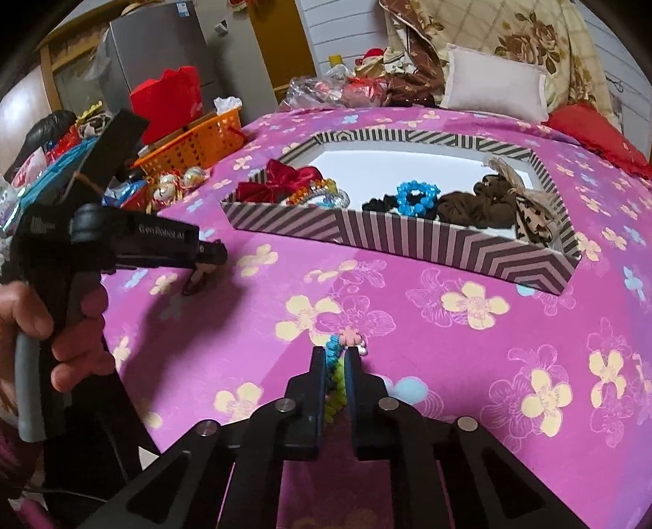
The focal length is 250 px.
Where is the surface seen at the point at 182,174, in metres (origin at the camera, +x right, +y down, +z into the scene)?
(-0.334, -0.220, 0.505)

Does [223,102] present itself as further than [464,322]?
Yes

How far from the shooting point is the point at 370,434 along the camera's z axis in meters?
0.06

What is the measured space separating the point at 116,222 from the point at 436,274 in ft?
0.65

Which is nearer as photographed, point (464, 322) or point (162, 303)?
point (464, 322)

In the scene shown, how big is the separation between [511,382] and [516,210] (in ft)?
0.49

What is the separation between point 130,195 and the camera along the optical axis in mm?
389

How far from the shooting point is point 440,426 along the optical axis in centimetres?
6.5

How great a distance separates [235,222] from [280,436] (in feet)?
0.79

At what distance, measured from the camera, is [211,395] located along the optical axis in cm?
13.6

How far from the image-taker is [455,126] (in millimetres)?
400

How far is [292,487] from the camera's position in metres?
0.09

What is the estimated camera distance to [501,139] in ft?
1.17

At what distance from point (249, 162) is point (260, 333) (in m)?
0.41

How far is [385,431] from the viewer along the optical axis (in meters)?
0.07

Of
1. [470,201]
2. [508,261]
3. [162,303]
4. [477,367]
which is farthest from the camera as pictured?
[162,303]

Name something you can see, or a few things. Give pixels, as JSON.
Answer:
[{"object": "colourful flower bracelet", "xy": [337, 379]}]

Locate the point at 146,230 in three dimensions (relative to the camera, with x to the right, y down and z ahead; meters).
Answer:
(-0.096, -0.021, 0.112)
